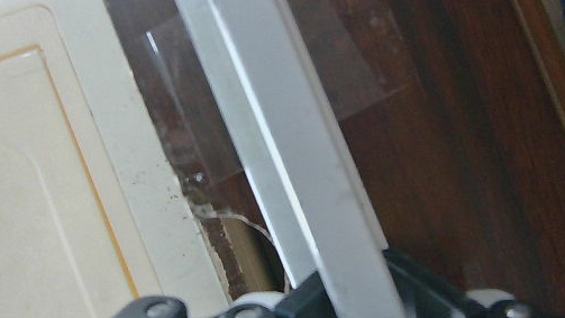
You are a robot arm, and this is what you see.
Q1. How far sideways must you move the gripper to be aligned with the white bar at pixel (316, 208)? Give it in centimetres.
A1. left by 1.3

